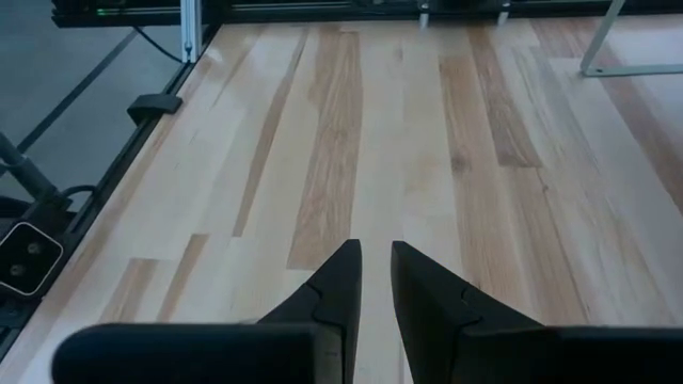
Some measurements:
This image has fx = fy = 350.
camera depth of pixel (239, 227) = 29 centimeters.
viewer distance to pixel (219, 276) = 27 centimeters.
distant one of pixel (184, 211), pixel (469, 81) = Pixel (469, 81).
depth at pixel (592, 237) = 27 centimeters.
pixel (213, 210) z-depth = 31 centimeters.
camera-to-pixel (69, 272) distance = 28 centimeters.
